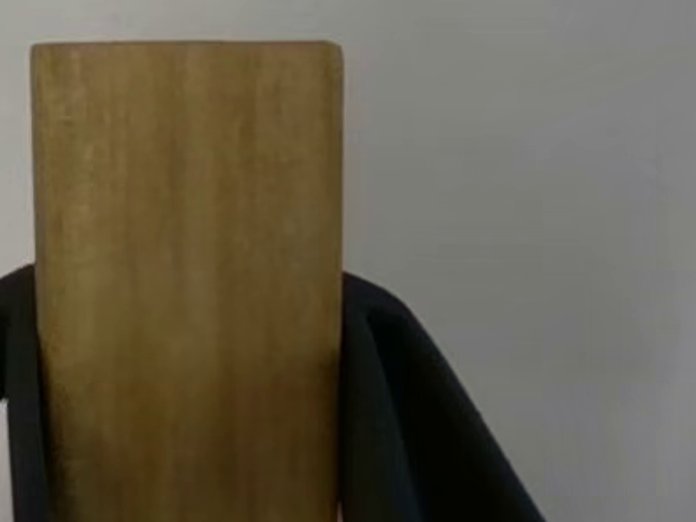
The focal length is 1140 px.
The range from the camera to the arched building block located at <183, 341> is 107 millimeters.
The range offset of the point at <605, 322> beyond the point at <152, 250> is 56 millimeters.
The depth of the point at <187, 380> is 108 millimeters.
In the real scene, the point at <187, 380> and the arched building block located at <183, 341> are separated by 4 millimeters, point to point.
